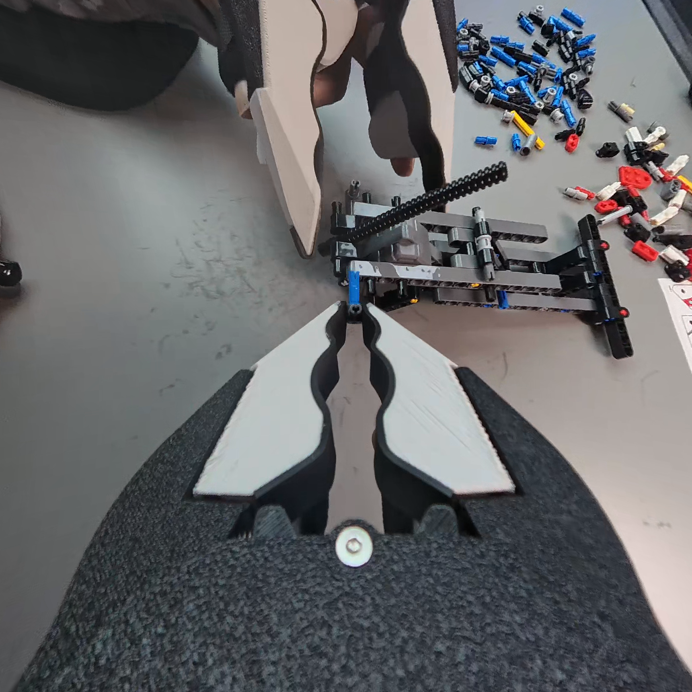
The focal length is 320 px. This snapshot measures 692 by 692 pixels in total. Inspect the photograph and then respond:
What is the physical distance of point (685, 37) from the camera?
0.979 feet

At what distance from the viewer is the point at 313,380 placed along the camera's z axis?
9.1cm

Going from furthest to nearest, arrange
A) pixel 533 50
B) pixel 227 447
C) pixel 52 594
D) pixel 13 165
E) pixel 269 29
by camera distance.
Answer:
pixel 533 50 > pixel 13 165 > pixel 52 594 > pixel 269 29 > pixel 227 447

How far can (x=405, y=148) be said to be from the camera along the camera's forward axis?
0.180m

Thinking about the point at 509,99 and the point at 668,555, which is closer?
the point at 668,555

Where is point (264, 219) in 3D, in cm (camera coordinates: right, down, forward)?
(-5.4, -8.4, 21.4)

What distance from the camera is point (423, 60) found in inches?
5.79

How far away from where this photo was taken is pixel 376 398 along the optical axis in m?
0.189

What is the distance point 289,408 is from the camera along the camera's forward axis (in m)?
0.083

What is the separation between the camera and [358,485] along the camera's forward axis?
0.176m

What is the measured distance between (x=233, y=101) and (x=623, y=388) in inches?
13.18

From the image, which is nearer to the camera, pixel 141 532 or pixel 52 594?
pixel 141 532

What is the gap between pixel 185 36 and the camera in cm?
24.0

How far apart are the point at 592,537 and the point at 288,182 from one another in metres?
0.146

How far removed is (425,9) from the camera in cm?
14.3

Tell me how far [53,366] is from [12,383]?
0.020 metres

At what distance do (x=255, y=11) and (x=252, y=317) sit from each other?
134mm

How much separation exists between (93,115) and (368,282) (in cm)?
23.6

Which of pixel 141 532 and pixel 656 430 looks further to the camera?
pixel 656 430

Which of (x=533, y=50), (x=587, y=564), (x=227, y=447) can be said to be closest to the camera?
(x=587, y=564)

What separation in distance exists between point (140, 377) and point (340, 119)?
22.6cm

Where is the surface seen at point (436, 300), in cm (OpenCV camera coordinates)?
(5.1, -2.6, 17.8)

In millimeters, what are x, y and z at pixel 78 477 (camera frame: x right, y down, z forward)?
(-133, 65, 168)
